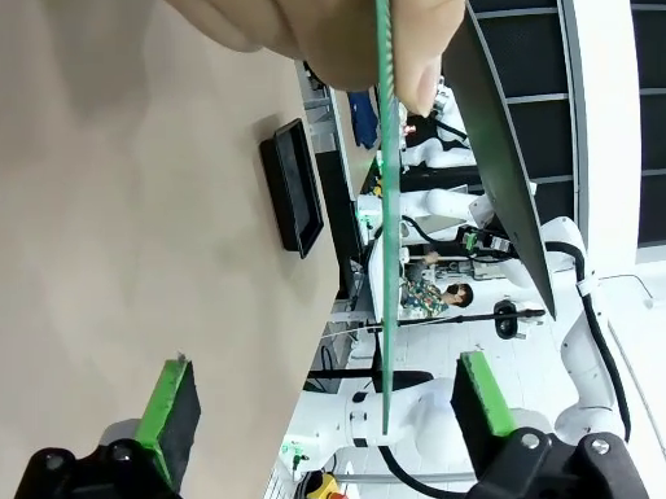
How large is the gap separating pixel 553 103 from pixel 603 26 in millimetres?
945

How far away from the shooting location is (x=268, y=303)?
0.61 metres

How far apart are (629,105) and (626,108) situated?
4.0 cm

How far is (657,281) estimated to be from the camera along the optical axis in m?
4.09

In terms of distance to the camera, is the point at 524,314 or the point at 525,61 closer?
the point at 524,314

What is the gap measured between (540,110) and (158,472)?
484.8 centimetres

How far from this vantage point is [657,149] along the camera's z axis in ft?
13.26

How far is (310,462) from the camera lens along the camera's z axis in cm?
93.7

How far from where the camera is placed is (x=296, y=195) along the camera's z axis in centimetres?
71.1

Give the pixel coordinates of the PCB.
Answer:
(389, 239)

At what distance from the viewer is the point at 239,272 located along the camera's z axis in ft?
1.74

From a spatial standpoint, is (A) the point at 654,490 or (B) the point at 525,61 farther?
(B) the point at 525,61

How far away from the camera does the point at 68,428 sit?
25.5 centimetres

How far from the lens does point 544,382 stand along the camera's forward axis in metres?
3.45

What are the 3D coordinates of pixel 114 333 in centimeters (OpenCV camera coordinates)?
(-16.0, 6.3, 31.6)

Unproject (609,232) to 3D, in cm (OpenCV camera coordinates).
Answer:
(290.7, -15.8, 434.5)

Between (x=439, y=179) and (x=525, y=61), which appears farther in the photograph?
(x=525, y=61)

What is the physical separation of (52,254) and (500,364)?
13.279 feet
